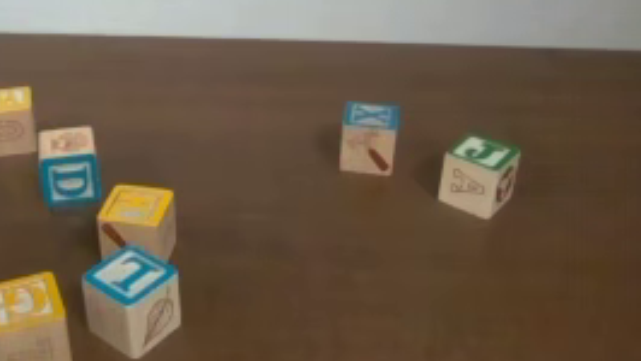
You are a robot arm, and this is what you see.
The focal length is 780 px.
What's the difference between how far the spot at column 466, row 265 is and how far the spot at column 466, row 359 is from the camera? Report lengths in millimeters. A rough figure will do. 54 mm behind.
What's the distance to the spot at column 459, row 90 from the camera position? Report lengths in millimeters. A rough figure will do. It's 571 mm away.
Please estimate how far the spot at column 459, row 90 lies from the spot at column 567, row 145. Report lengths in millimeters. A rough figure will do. Somewhere around 91 mm.
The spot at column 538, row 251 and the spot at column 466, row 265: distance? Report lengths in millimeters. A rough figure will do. About 41 mm, straight-line.
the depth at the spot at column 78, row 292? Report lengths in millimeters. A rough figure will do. It's 365 mm away.
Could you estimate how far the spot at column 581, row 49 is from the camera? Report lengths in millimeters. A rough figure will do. About 642 mm from the camera.
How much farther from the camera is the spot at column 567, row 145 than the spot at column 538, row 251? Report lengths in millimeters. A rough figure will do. Estimated 93 mm.
